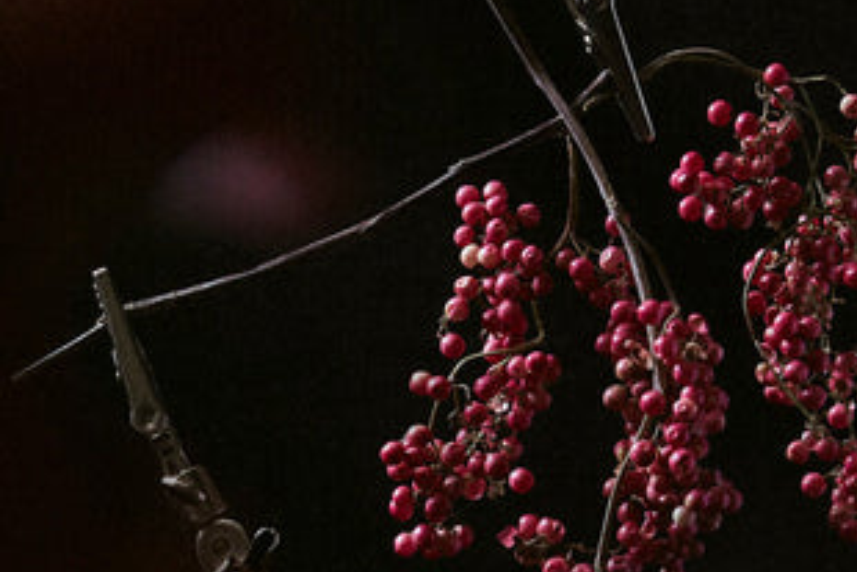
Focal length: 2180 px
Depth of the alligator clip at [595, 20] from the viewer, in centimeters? 44.0 centimeters.
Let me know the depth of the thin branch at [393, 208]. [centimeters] 45.9 centimeters.
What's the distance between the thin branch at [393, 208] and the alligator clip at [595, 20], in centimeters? 5.8 centimeters.
